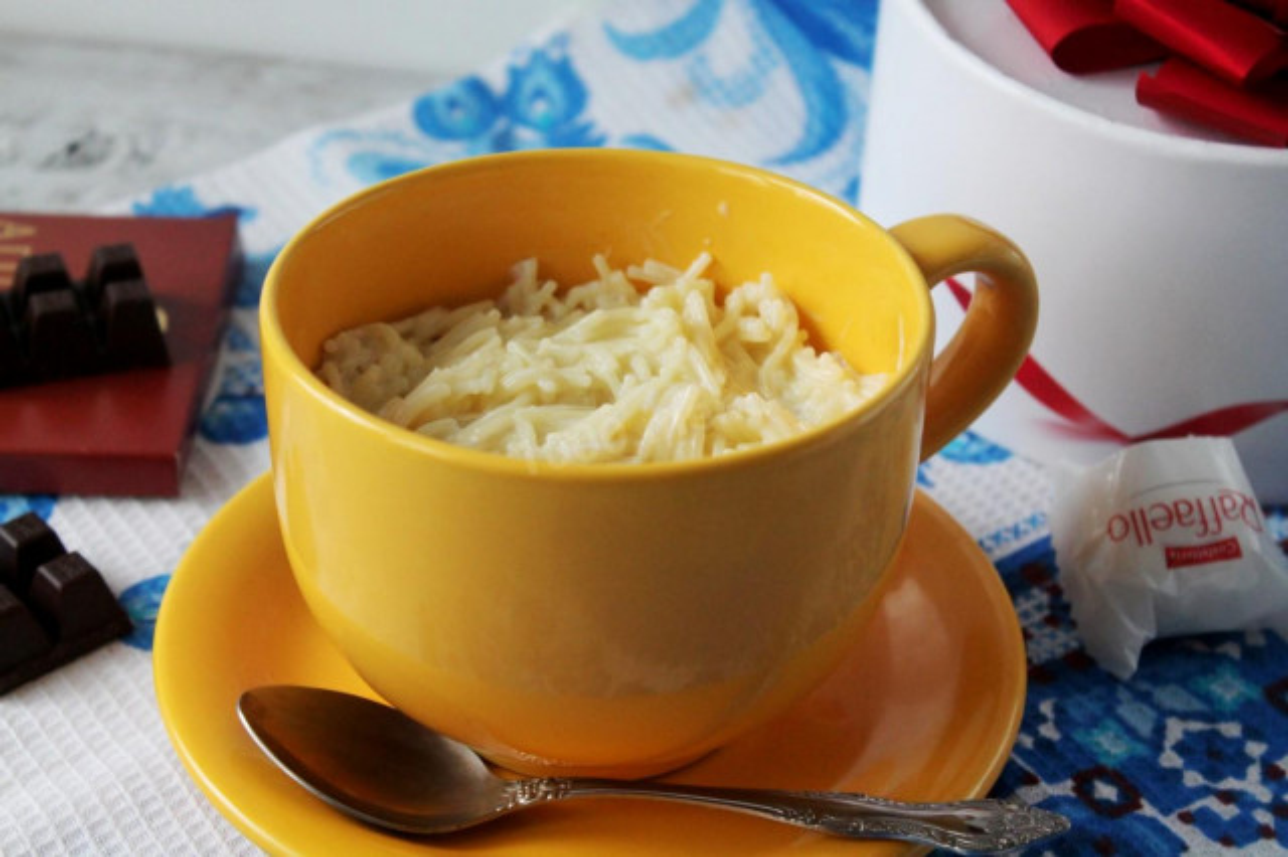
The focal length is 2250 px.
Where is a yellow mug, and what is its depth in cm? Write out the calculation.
Position in the image: (616, 548)
Edges: (290, 560), (1033, 324)
Size in the image = √((1033 - 290)² + (560 - 324)²) = 780 px
Physical size ≈ 13.0 cm
Depth = focal length · physical size / size in the image = 2250 · 13.0 / 780 = 37.5 cm
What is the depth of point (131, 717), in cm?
44.0
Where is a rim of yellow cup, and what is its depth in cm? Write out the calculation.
Position in the image: (586, 469)
Edges: (260, 318), (930, 336)
Size in the image = √((930 - 260)² + (336 - 318)²) = 670 px
Physical size ≈ 10.8 cm
Depth = focal length · physical size / size in the image = 2250 · 10.8 / 670 = 36.3 cm
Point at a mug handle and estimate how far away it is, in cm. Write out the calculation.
Position in the image: (981, 324)
Edges: (964, 429), (973, 220)
Size in the image = √((973 - 964)² + (429 - 220)²) = 209 px
Physical size ≈ 4.0 cm
Depth = focal length · physical size / size in the image = 2250 · 4.0 / 209 = 43.1 cm
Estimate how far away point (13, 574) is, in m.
0.454
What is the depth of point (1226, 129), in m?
0.477
